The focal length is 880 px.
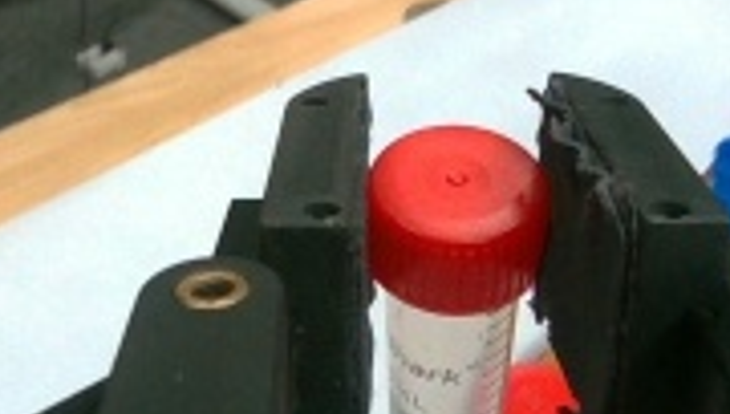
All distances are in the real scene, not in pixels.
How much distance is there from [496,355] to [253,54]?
0.472 m

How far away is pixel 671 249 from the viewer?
7.3cm

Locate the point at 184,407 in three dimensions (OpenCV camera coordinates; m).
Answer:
(-0.012, 0.013, 0.058)

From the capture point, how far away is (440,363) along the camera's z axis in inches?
4.09

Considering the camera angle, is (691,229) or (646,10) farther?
(646,10)

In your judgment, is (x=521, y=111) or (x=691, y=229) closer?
(x=691, y=229)

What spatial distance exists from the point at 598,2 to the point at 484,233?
0.512m

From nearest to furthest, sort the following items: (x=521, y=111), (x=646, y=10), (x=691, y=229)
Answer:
(x=691, y=229) < (x=521, y=111) < (x=646, y=10)

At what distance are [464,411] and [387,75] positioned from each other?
39.9 centimetres

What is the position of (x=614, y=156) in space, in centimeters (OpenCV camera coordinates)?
(2.3, -0.5, 8.2)

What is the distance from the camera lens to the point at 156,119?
501 millimetres

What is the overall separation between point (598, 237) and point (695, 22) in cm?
51.2

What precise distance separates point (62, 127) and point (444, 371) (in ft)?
1.420

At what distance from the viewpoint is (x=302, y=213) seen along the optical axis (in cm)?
7.6

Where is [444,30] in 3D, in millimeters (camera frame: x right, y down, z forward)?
(49, -110, 539)

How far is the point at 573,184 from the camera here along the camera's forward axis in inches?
3.49

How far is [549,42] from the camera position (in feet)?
1.730

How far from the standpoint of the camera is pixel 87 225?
1.330 ft

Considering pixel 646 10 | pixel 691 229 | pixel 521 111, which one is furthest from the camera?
pixel 646 10

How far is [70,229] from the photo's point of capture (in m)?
0.402

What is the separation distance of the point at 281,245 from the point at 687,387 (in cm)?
3.7

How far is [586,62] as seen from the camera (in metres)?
0.509
